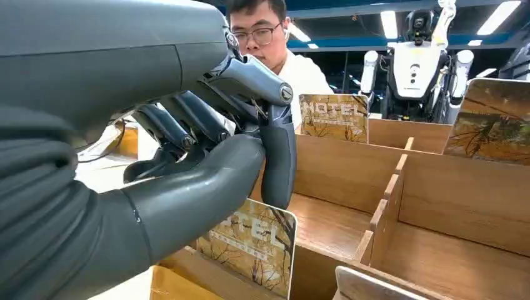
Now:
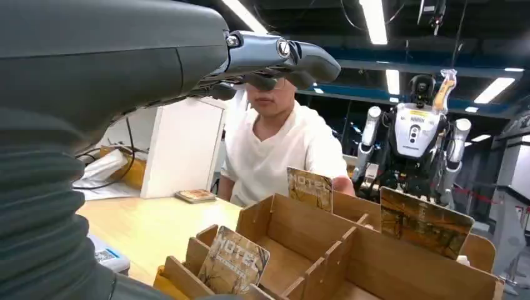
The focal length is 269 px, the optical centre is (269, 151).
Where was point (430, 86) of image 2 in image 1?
[428, 20]
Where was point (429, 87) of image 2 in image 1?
[427, 22]
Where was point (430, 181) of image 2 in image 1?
[434, 120]
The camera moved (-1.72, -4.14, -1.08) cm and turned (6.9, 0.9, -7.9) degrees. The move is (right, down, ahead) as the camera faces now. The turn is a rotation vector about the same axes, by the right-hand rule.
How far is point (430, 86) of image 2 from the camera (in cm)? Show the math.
Same point in image 1: (428, 20)
Lens distortion: small
With the camera's turn undone = (428, 20) rotated by (-6.9, -0.9, 7.9) degrees = (429, 80)
Parallax in y = 80 - 86 = -6 px, too small to triangulate
Estimated depth ≈ 177.6 cm
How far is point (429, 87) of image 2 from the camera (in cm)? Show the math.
Same point in image 1: (427, 22)
Lens distortion: small
With the camera's turn undone = (427, 22) rotated by (-6.9, -0.9, 7.9) degrees = (428, 82)
Parallax in y = 82 - 87 = -5 px, too small to triangulate
Estimated depth ≈ 177.6 cm
